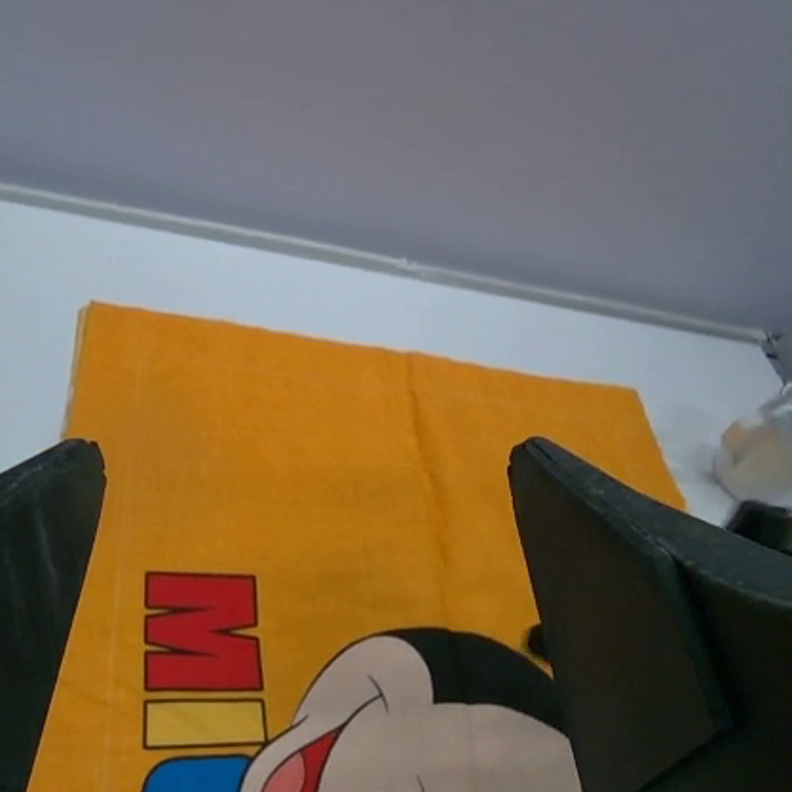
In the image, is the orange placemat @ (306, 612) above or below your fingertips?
In the image, the orange placemat @ (306, 612) is below the fingertips.
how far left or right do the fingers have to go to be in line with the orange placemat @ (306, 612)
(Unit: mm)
Close to 14 mm left.
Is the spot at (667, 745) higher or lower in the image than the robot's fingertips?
The spot at (667, 745) is lower in the image.
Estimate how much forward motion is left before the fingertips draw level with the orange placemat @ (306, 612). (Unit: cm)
Approx. 10.8 cm.
